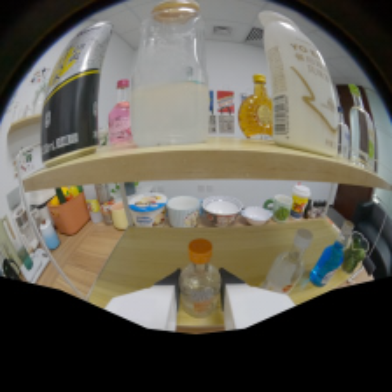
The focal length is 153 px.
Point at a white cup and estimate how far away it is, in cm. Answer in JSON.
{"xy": [184, 210], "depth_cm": 49.8}
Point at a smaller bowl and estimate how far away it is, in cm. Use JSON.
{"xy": [258, 214], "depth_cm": 58.5}
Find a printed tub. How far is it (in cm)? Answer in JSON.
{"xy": [147, 210], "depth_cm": 48.5}
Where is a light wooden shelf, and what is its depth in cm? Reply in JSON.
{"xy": [202, 161], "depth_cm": 5.1}
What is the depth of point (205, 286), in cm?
10.1
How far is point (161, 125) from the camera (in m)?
0.065
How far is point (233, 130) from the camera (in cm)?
170.3
